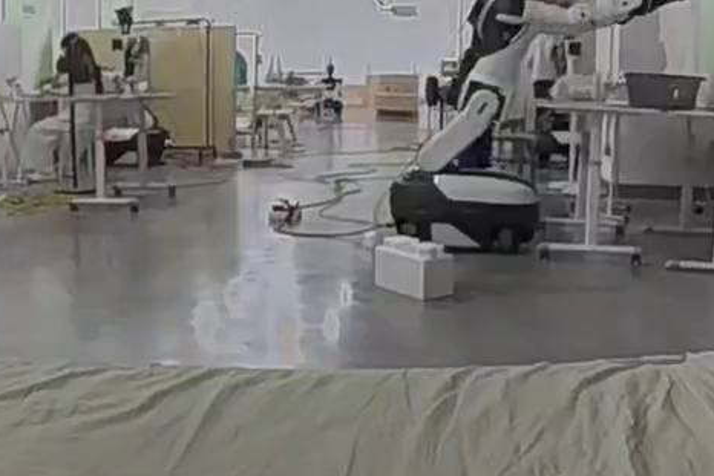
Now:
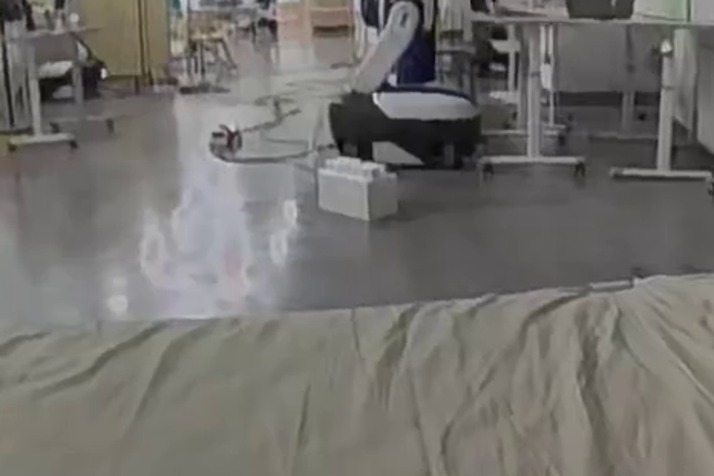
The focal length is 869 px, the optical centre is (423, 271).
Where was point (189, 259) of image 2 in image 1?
[242, 326]
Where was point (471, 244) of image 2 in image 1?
[524, 327]
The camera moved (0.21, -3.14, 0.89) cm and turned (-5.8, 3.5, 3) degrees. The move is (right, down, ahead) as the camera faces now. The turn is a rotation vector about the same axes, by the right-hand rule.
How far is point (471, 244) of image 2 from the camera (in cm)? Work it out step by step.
Same point in image 1: (524, 327)
Lens distortion: small
With the camera's turn undone = (524, 327) rotated by (5.8, -3.5, -3) degrees = (471, 235)
Shift in y = 235 - 244 = -9 px, too small to triangulate
Estimated depth ~ 301.0 cm
